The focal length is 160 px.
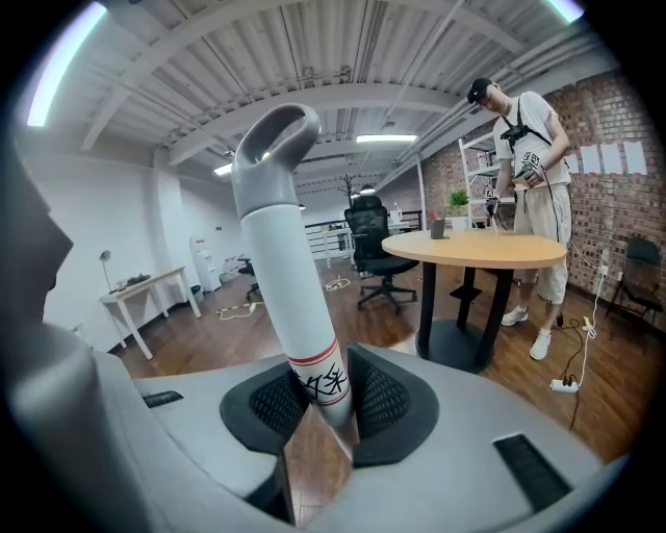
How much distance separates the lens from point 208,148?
8.598ft

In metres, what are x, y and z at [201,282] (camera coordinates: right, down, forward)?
(-3.256, 0.425, 3.237)

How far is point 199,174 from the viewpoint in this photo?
10.268 ft

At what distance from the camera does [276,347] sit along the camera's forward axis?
4.409ft

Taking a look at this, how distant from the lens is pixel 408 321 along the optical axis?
143.5 centimetres

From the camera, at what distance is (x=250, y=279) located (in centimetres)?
391.2

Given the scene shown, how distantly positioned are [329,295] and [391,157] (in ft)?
17.965

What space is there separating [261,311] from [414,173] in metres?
5.882

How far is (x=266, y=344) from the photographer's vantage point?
140.2 cm

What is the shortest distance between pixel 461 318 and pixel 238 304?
3.019 metres

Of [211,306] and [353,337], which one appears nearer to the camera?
[353,337]

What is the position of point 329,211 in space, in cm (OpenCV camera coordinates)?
(-17.0, -221.3, 635.0)

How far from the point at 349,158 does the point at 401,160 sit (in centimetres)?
201.1

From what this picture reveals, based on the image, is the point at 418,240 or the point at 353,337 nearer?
the point at 418,240

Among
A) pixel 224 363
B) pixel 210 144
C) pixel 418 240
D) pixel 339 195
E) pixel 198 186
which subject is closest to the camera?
pixel 418 240

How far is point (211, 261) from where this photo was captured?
3.405 m

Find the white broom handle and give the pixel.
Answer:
(280, 260)

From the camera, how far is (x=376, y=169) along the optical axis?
5.711m
